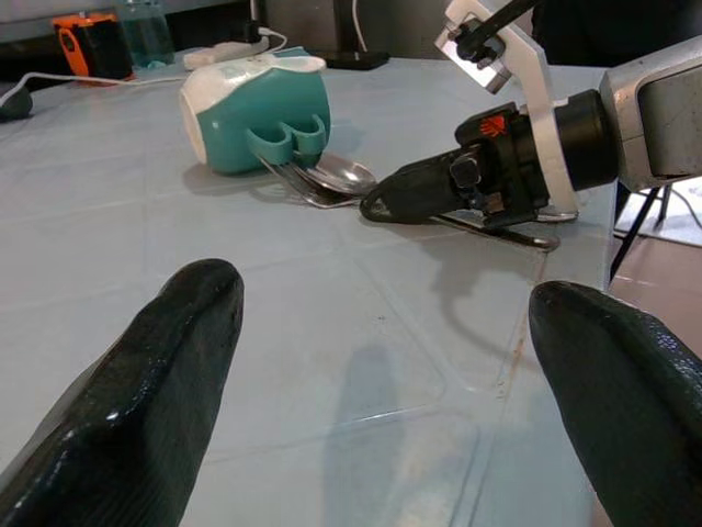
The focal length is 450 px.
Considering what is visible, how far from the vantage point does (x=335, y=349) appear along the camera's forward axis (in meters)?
0.188

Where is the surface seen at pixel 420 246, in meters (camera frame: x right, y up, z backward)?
(0.037, 0.009, -0.246)

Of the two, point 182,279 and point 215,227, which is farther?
point 215,227

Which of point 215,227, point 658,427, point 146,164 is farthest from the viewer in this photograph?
point 146,164

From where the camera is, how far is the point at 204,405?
77mm

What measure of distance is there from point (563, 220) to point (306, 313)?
6.23 inches

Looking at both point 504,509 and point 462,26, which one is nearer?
point 504,509

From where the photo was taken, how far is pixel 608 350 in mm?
72

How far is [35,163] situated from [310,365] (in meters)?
0.371

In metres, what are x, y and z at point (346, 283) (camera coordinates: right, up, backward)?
(-0.003, -0.010, -0.224)

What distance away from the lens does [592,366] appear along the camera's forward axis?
0.076 m

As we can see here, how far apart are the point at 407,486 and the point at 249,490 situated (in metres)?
0.050

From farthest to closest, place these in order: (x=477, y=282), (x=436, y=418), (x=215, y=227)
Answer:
(x=215, y=227) → (x=477, y=282) → (x=436, y=418)

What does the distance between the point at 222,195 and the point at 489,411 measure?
23.4 cm

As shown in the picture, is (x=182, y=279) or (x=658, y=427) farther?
(x=182, y=279)

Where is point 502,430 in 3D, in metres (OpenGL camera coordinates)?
(0.051, -0.057, -0.151)

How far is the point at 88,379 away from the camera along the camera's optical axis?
6.0cm

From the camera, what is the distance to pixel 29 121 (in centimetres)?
51.2

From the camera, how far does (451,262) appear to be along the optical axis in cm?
23.1

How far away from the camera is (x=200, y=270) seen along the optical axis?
0.289 ft

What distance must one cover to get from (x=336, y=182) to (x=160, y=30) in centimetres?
59.6

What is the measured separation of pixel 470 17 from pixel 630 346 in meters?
0.176

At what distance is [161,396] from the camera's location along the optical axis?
61mm
